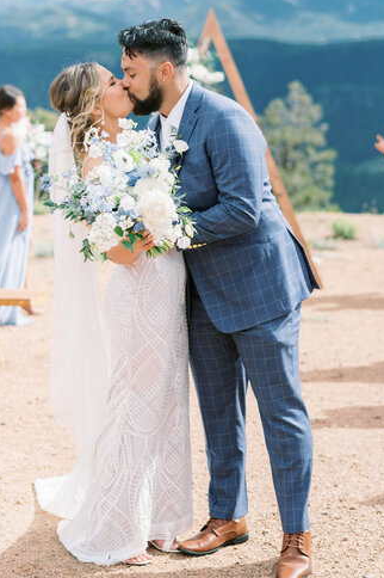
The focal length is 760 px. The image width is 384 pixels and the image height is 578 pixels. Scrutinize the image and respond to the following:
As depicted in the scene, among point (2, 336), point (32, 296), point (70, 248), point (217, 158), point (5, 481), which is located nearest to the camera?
point (217, 158)

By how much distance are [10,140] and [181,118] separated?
456 centimetres

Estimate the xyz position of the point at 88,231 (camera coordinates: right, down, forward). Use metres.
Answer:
(-0.42, -0.24, 3.08)

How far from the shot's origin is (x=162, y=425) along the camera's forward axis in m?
3.17

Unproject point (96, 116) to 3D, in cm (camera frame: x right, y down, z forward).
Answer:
(-39, -70, 305)

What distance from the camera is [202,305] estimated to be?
306cm

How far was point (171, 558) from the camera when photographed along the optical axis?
3207 mm

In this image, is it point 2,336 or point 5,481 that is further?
point 2,336

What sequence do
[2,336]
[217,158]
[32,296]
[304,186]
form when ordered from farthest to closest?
[304,186]
[2,336]
[32,296]
[217,158]

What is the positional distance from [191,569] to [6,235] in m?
4.86

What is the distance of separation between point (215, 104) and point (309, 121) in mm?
35717

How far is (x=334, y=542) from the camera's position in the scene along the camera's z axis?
3.32 meters

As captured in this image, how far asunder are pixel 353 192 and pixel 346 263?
1846 inches

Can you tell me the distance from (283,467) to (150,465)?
0.56 meters

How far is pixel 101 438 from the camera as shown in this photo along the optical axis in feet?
10.5

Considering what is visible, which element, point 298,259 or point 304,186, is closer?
point 298,259

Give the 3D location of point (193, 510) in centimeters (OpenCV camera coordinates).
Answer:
(1, 107, 369)

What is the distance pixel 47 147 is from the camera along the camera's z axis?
7539 millimetres

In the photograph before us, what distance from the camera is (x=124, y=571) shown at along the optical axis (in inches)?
122

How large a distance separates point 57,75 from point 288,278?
1235 millimetres

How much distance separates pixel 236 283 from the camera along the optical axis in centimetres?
287

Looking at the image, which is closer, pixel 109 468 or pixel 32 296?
pixel 109 468

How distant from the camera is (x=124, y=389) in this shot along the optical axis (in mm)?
3125
